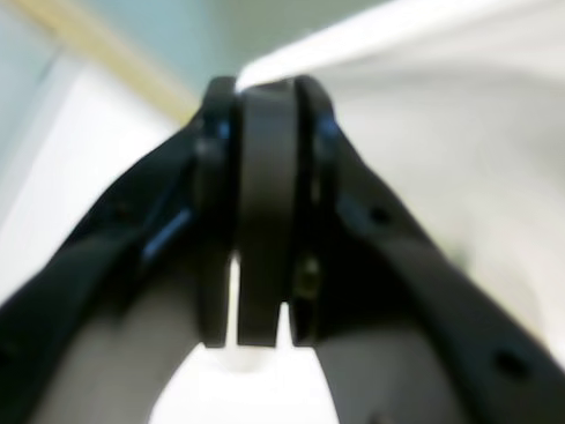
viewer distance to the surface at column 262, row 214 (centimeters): 9.7
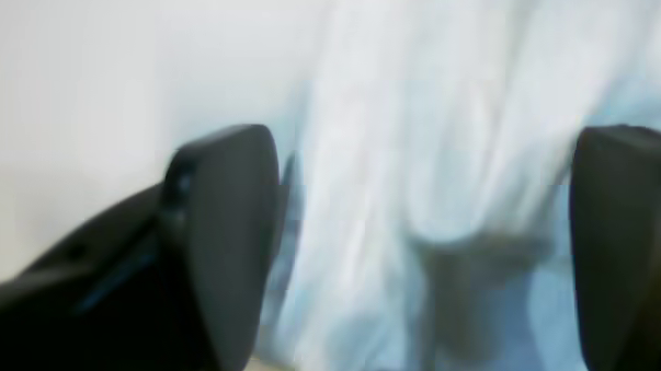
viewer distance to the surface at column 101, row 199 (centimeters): 15.1
